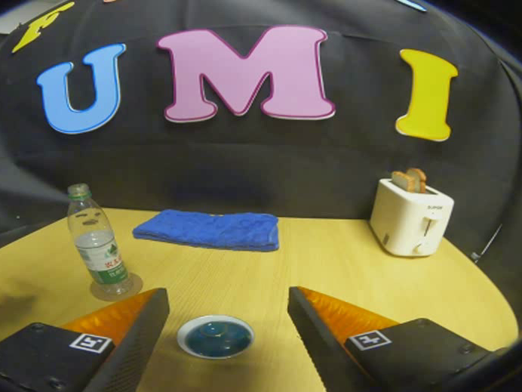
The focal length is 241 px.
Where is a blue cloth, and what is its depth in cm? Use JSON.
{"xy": [206, 229], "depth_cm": 54.5}
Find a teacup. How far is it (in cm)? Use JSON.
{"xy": [215, 336], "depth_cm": 23.9}
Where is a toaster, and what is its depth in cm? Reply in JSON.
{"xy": [410, 216], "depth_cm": 36.9}
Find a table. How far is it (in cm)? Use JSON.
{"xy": [315, 259], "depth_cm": 44.1}
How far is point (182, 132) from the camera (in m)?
0.547
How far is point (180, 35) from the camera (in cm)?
41.1
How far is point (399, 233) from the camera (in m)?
0.398
